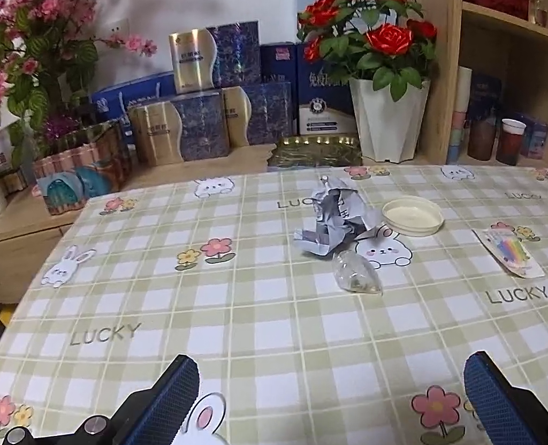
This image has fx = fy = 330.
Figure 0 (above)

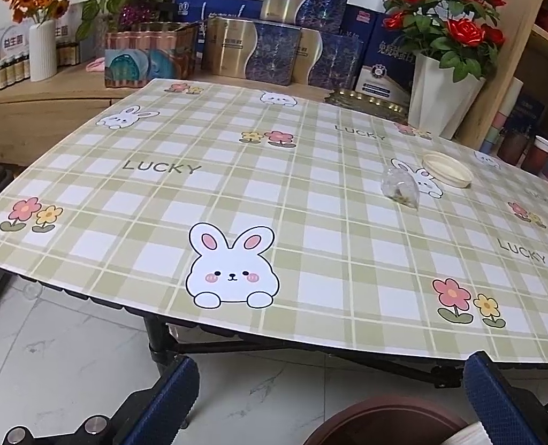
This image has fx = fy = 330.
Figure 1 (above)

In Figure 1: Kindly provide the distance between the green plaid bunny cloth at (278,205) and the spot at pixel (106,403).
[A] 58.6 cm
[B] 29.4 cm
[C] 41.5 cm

A

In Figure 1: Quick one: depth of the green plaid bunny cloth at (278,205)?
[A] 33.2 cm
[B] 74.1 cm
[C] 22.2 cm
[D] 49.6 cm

A

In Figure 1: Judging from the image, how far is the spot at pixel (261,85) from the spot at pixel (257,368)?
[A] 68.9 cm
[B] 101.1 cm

A

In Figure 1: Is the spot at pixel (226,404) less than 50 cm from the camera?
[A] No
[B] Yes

A

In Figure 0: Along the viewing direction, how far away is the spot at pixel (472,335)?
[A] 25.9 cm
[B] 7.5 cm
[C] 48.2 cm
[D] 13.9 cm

A

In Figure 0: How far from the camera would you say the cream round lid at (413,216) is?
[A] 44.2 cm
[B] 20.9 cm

A

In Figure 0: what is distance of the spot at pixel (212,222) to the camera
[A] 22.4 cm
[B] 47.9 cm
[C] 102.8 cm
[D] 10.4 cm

B

